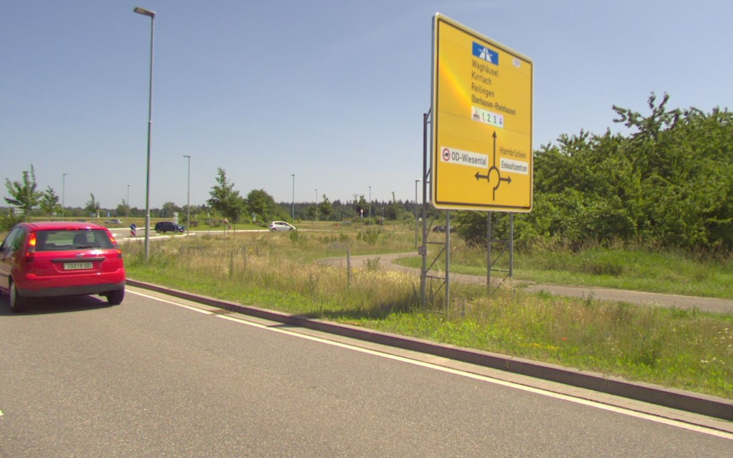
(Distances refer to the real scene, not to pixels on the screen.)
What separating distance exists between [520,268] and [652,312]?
26.2 ft

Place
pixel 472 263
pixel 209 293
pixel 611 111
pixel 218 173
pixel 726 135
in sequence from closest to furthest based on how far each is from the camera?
pixel 209 293, pixel 472 263, pixel 611 111, pixel 726 135, pixel 218 173

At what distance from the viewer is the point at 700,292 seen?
1252cm

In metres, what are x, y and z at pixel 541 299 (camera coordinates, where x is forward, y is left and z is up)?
(11.36, -3.83, -1.50)

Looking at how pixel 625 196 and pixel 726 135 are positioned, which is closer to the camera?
pixel 625 196

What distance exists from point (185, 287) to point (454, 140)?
7.15 m

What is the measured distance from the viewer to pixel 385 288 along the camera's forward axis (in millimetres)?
10887

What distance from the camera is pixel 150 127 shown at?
17359mm

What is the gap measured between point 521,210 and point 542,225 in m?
10.2

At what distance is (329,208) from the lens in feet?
237

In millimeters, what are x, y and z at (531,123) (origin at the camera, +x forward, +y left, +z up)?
(10077, -3238, 2023)

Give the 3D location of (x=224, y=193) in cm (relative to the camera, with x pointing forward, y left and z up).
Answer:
(3686, 985, 244)

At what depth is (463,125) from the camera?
342 inches

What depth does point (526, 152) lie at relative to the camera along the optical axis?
1006 cm

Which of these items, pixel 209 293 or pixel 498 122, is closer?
pixel 498 122

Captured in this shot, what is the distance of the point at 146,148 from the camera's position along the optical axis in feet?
56.4

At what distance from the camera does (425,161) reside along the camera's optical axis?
880 centimetres

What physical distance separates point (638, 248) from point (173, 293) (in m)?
16.4

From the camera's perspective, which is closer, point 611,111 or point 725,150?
point 611,111

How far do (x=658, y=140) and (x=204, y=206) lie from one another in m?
28.3

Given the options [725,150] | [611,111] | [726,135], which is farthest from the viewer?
[726,135]

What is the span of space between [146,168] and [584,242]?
15.9 meters

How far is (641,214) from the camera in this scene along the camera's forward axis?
18.8 meters
